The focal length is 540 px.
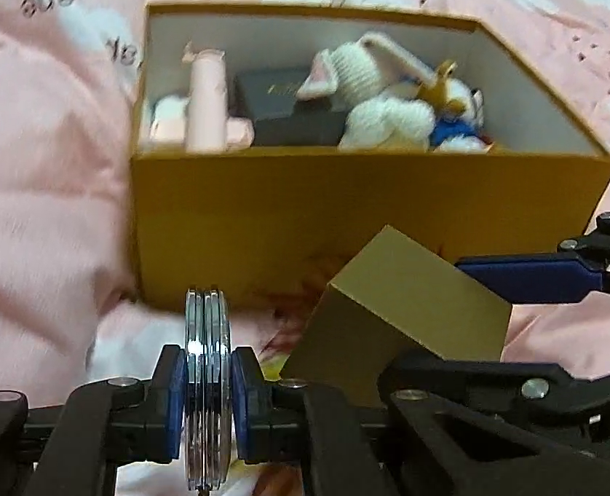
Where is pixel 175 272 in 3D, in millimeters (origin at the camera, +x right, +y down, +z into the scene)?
(-71, 14, 294)

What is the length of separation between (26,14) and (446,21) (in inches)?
14.15

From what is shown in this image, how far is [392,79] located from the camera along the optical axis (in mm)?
414

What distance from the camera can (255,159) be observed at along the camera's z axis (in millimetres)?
253

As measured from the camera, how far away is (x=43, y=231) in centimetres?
24.5

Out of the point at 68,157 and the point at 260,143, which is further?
the point at 260,143

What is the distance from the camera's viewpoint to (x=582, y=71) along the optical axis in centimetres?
73.6

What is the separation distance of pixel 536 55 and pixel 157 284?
671mm

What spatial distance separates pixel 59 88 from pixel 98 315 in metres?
0.175

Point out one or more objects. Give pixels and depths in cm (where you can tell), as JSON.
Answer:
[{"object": "black box", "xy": [285, 105], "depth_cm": 40.0}, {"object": "white crocheted rabbit", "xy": [370, 93], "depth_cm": 41.5}, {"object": "orange-brown container", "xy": [362, 210], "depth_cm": 28.7}, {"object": "clear round disc-shaped case", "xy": [206, 385]}]

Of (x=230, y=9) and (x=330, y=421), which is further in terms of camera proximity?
(x=230, y=9)

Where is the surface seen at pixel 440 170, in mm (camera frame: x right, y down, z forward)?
(72, -40, 278)

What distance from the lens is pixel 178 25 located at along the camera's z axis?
397 mm

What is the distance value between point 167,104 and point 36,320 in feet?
0.861

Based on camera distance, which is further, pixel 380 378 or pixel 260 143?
pixel 260 143

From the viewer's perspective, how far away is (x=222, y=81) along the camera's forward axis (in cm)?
39.0

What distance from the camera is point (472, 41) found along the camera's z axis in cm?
45.6

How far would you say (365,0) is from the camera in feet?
1.922
